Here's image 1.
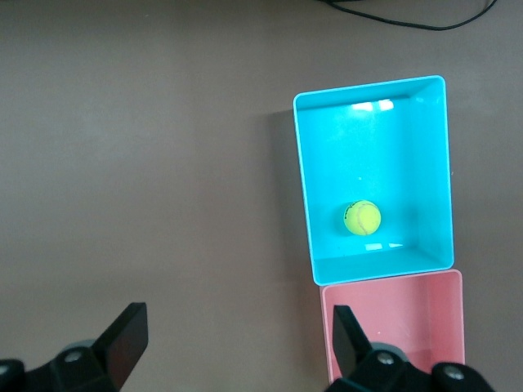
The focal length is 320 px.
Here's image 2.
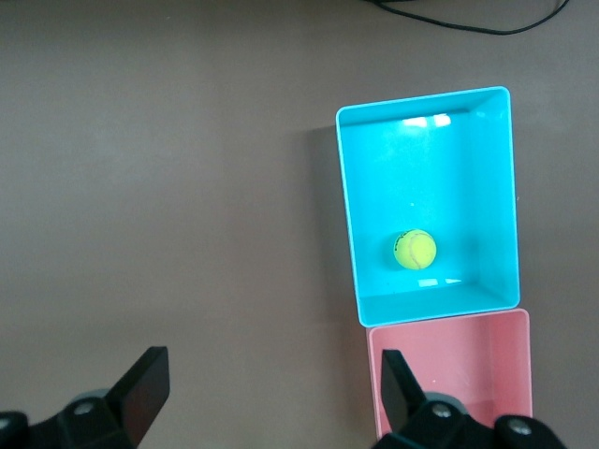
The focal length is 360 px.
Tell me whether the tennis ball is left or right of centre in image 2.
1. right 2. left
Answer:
1.
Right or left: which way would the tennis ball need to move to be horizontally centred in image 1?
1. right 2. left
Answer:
2.
